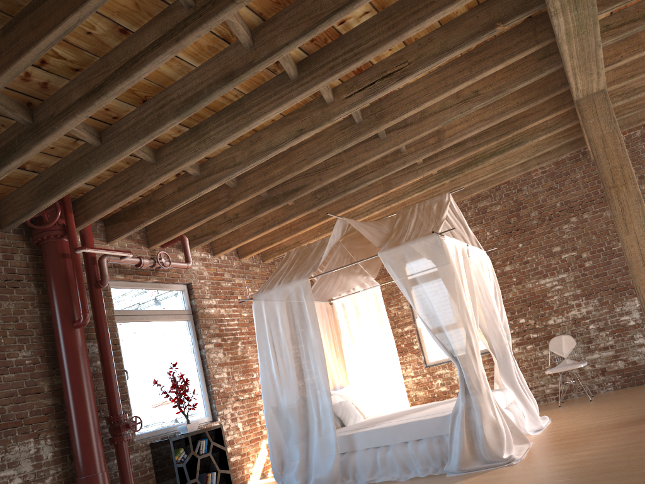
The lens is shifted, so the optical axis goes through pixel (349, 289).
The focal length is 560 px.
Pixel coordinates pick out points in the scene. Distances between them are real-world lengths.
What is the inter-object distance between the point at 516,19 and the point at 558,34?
340mm

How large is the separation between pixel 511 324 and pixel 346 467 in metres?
3.92

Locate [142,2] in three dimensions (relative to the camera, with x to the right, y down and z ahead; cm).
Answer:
(-128, -175, 340)

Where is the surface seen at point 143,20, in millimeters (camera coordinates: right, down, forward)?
(-1324, -1715, 3537)

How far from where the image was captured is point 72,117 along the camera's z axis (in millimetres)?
3865

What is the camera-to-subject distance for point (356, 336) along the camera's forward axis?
7.53m

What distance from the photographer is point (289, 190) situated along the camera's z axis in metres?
6.53

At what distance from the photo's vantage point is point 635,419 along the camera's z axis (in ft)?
17.3

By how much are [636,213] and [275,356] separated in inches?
149

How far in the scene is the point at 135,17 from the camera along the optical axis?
3493 millimetres

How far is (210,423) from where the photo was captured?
6828mm

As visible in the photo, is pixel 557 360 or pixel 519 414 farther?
pixel 557 360

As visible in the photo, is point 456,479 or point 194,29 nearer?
point 194,29

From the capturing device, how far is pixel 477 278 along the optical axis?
603cm

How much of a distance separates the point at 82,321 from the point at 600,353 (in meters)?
6.49

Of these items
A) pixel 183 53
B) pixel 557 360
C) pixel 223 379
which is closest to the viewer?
pixel 183 53

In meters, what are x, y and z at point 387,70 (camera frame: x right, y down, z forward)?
(0.30, -1.86, 4.71)

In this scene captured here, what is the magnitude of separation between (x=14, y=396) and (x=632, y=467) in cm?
496

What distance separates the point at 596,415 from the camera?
5998 mm

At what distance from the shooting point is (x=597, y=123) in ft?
17.6

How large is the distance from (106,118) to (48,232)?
4.79 feet

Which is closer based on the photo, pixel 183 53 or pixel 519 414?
pixel 183 53

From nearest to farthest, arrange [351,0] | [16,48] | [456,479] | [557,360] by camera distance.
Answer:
[16,48] → [351,0] → [456,479] → [557,360]
